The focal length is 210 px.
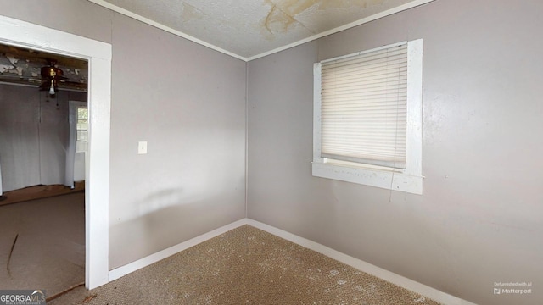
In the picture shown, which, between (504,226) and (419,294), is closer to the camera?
(504,226)

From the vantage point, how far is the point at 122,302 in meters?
1.56

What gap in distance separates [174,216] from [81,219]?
2.25 m

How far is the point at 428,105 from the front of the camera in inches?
62.7

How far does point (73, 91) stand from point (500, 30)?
687 cm

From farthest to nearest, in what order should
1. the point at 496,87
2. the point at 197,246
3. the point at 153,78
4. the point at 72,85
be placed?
the point at 72,85
the point at 197,246
the point at 153,78
the point at 496,87

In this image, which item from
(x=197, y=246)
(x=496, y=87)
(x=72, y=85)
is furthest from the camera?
(x=72, y=85)

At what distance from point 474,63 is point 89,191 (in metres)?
3.01

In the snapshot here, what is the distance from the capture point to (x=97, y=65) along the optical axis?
5.38 feet

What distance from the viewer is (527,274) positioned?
130cm

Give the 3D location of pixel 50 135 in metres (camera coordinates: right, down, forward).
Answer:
(-4.88, -0.38, 4.55)

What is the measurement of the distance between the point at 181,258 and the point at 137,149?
1.19 m

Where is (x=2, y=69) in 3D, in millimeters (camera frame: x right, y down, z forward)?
(-4144, -1277, 3186)

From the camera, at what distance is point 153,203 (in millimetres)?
2051

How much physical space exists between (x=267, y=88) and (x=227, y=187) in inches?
55.5

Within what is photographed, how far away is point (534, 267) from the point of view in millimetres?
1277

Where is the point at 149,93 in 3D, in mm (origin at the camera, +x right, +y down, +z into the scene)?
(-1161, -562, 1969)

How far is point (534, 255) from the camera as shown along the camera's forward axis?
1273 millimetres

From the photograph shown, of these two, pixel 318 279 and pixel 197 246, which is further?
pixel 197 246

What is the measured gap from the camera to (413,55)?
5.35ft

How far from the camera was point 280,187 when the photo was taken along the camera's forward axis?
261cm

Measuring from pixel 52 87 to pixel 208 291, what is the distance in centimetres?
502

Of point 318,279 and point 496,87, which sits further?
point 318,279
